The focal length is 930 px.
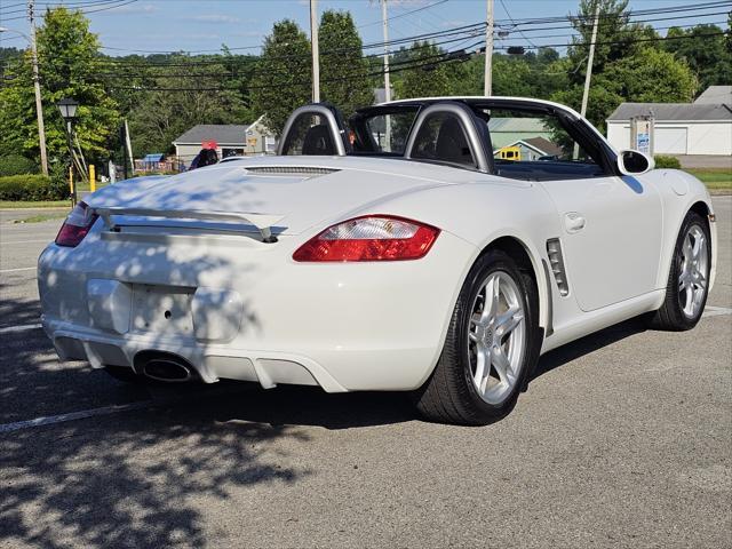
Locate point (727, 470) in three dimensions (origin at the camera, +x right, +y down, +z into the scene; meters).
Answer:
(1.44, 0.78, 3.69)

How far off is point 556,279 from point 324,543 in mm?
2168

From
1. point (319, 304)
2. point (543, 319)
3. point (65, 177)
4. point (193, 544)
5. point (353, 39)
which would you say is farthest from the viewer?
point (353, 39)

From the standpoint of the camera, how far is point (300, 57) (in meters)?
74.3

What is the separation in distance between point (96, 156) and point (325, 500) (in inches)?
2858

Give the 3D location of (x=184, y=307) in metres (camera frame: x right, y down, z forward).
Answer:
(-0.74, 0.13, 3.78)

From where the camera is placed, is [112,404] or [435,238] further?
[112,404]

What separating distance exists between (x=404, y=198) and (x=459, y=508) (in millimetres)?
1304

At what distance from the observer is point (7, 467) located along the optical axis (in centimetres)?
368

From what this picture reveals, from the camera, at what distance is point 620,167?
537cm

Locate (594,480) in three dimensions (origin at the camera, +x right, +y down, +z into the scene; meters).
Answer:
(0.87, 0.79, 3.53)

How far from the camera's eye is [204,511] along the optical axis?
126 inches

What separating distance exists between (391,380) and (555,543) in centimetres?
102

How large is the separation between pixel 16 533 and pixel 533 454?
2.00m

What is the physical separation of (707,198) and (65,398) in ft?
14.3

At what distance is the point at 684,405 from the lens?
180 inches

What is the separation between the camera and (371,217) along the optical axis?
3.72 meters

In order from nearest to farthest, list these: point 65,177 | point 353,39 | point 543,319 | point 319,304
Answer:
point 319,304
point 543,319
point 65,177
point 353,39

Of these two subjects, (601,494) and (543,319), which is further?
(543,319)

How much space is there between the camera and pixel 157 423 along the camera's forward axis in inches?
168

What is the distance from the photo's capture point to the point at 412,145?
4.93m

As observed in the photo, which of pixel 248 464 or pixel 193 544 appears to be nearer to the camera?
pixel 193 544

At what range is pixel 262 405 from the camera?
15.0 feet
